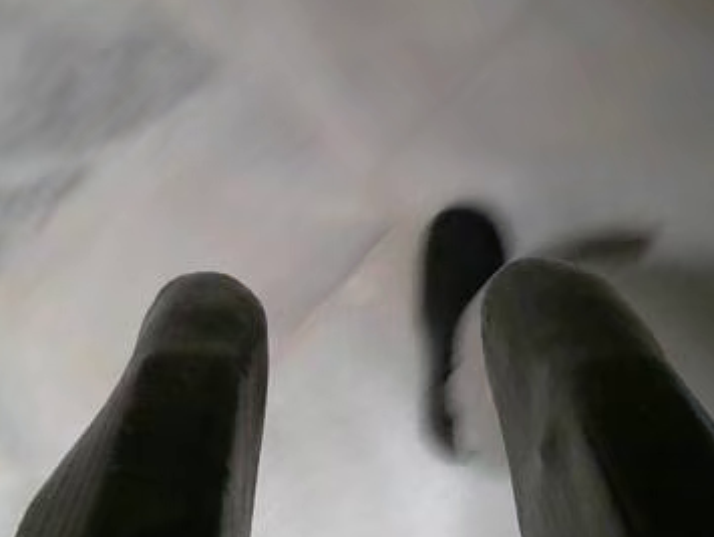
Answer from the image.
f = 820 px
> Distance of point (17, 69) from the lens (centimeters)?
61.5 cm, roughly.
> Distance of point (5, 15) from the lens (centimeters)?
61.2 cm, roughly.
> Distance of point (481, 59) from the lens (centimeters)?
64.0 cm, roughly.
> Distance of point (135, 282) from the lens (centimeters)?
63.4 cm, roughly.
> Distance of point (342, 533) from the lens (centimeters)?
65.7 cm, roughly.
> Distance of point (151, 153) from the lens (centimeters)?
62.7 cm, roughly.
